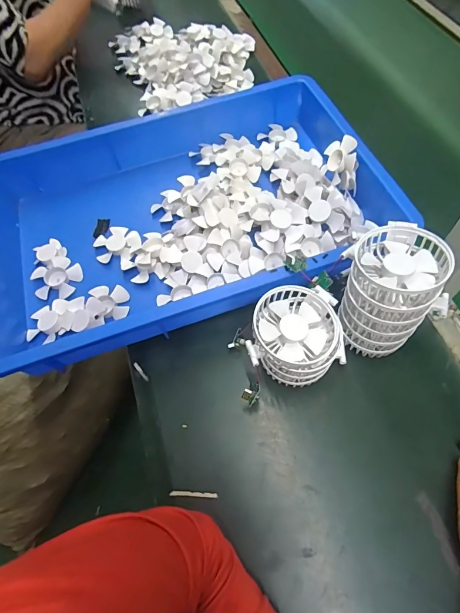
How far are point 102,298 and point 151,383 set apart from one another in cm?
14.5

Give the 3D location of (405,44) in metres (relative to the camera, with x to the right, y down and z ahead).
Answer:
(0.368, -0.548, 0.732)

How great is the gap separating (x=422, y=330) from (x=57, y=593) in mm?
454

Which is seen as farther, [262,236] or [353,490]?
[262,236]

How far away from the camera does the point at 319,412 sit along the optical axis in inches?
16.52

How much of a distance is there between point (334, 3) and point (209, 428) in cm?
98.5

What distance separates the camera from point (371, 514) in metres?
0.369

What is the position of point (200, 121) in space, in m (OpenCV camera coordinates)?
(-0.050, -0.313, 0.597)

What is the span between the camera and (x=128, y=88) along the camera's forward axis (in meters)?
0.757

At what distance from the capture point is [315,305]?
0.383 m

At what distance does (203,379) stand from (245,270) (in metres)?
0.158

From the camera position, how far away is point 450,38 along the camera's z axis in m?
0.722

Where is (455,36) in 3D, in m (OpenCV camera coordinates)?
(0.474, -0.567, 0.731)

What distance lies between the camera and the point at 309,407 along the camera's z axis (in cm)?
42.3

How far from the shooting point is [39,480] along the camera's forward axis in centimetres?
86.0

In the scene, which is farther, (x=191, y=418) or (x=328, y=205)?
(x=328, y=205)

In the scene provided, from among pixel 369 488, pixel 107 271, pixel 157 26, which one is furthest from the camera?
pixel 157 26

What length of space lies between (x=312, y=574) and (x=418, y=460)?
167 mm

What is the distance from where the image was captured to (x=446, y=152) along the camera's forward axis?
571mm

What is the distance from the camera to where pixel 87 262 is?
531mm

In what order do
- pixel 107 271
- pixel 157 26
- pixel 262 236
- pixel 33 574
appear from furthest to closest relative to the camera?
pixel 157 26
pixel 107 271
pixel 262 236
pixel 33 574

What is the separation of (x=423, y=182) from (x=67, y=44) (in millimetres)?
771

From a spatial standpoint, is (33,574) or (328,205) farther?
(328,205)
